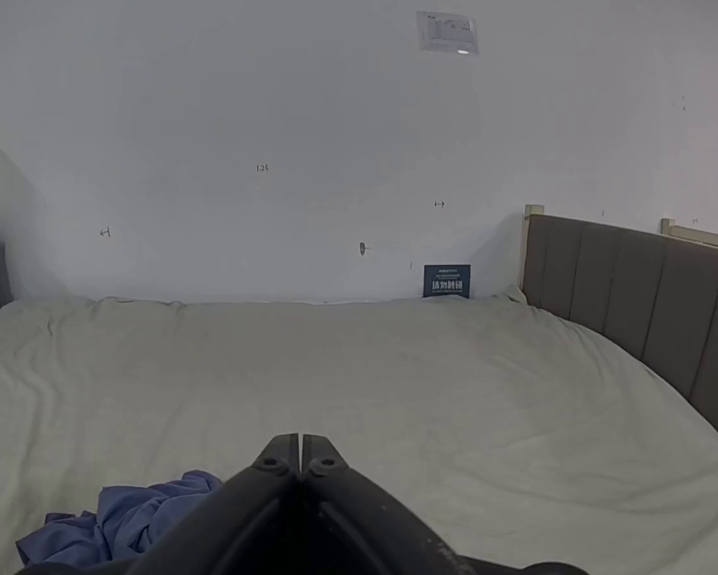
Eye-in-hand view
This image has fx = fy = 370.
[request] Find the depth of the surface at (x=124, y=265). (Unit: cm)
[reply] about 118.8 cm
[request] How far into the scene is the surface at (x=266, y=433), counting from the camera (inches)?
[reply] about 20.6 in
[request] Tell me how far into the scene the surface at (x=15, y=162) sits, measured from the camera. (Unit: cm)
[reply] about 103.4 cm
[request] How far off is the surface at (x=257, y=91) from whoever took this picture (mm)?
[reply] about 1092 mm
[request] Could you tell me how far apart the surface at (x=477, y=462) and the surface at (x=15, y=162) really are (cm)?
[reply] about 189.3 cm
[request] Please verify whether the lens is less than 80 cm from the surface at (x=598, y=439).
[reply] yes
